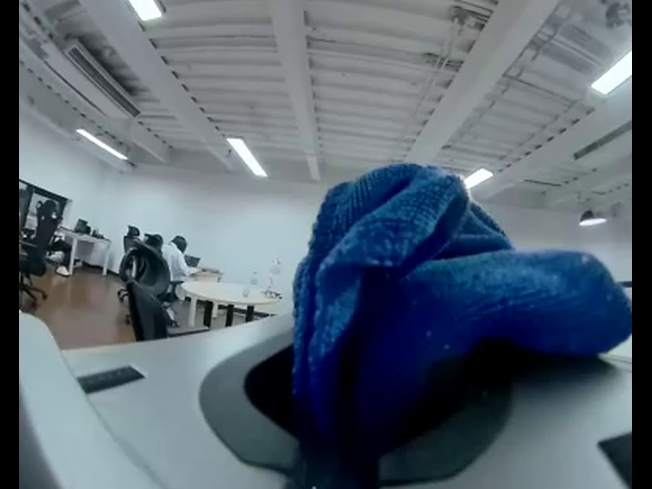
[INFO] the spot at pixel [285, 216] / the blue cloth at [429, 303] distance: 394 cm
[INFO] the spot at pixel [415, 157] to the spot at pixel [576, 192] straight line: 309 cm
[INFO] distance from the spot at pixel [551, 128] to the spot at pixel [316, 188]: 363 cm
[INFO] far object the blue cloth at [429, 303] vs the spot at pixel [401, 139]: the spot at pixel [401, 139]
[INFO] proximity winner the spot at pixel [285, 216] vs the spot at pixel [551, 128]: the spot at pixel [551, 128]
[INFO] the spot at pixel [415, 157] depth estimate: 292 cm
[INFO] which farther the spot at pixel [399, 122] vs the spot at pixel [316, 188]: the spot at pixel [316, 188]
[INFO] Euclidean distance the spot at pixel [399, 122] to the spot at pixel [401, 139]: 42 cm
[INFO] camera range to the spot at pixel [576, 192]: 265 cm
